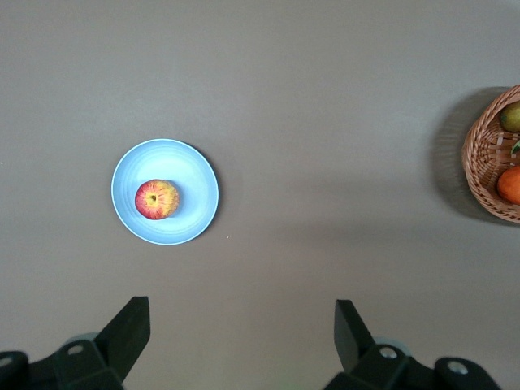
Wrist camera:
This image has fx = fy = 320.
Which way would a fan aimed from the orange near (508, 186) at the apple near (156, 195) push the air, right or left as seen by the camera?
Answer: Left.
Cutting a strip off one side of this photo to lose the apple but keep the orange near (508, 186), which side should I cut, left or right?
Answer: Left.
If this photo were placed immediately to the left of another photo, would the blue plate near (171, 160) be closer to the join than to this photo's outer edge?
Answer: No.
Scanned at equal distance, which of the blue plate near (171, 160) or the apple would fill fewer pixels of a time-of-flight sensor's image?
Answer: The apple.
